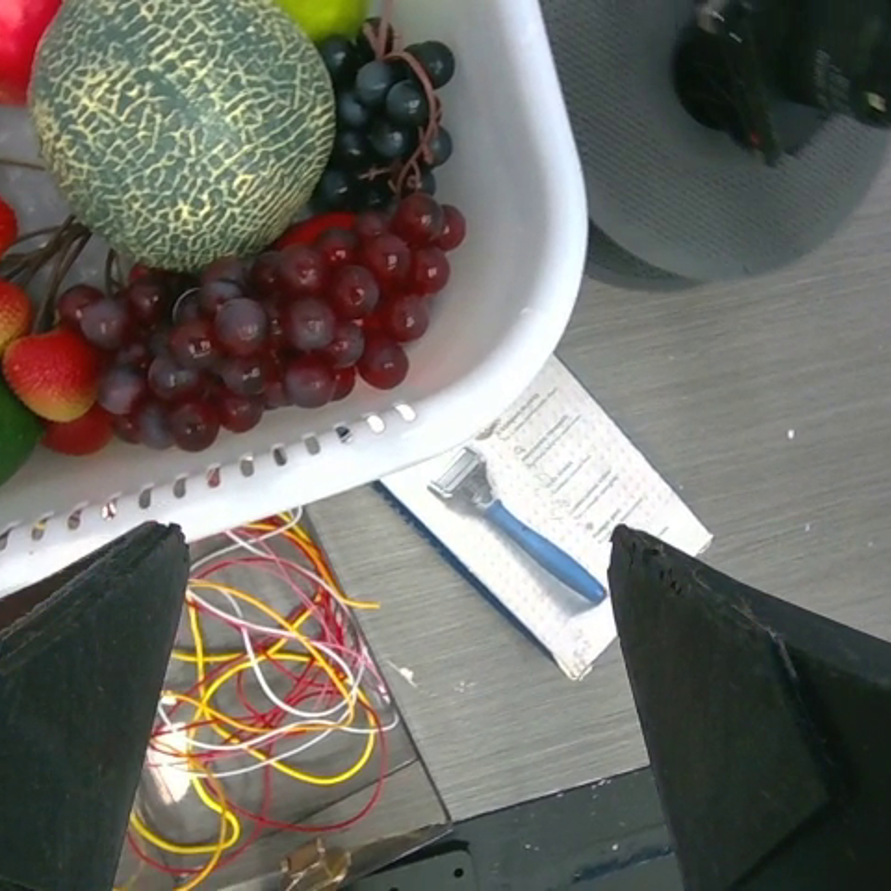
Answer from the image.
[INFO] the dark grey perforated spool at pixel [700, 212] horizontal side vs hand: Right.
[INFO] the dark grey perforated spool at pixel [700, 212] along-axis offset from the jaw tips: 24.8 cm.
